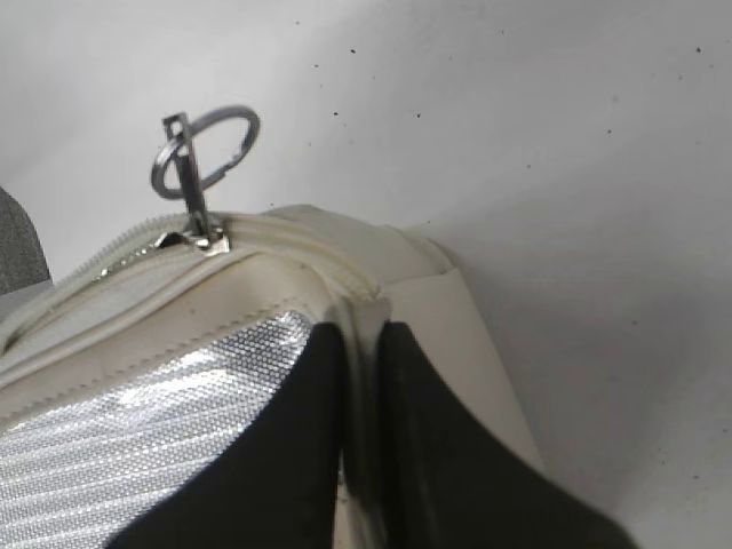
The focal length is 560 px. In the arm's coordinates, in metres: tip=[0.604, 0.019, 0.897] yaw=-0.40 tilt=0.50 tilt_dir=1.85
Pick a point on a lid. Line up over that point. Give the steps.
Lid: at (364, 344)
Where the gripper would land: (448, 302)
Offset right in the image ≈ 0.003 m
Offset up in the image ≈ 0.008 m (as if seen from straight overhead; perspective puts the point's pixel below the landing spot)
Image right, in the arm's axes = (cos(yaw), sin(yaw)) = (cos(-0.40), sin(-0.40)) = (0.921, -0.389)
Image up, in the arm's axes = (-sin(yaw), cos(yaw)) = (0.389, 0.921)
Move = offset right × image right + offset up × image up = 0.003 × (0.921, -0.389) + 0.008 × (0.389, 0.921) = (0.006, 0.006) m
Target = tip + move = (0.604, 0.019) + (0.006, 0.006) = (0.610, 0.025) m
Distance to move = √(0.006² + 0.006²) = 0.008 m
Lined up before the move (within 0.02 m)? 0.008 < 0.02, so yes
